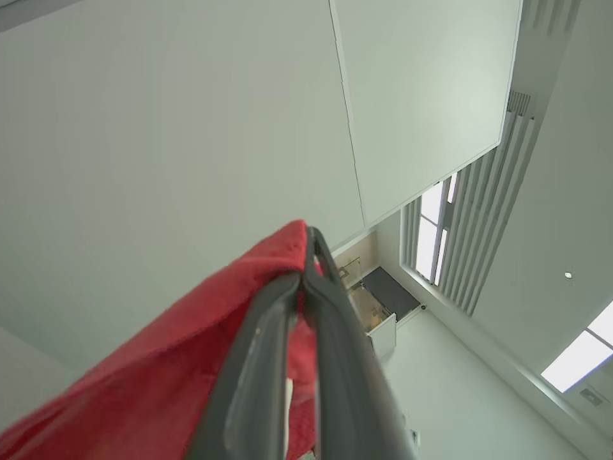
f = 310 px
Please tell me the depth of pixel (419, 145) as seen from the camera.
111.8 cm.
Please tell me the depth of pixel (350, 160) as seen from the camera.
98.2 cm.
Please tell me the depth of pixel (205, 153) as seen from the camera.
72.7 cm.
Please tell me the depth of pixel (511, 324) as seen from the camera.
298.3 cm.
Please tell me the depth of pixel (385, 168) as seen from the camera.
108.9 cm.
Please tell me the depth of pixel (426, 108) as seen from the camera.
104.0 cm.
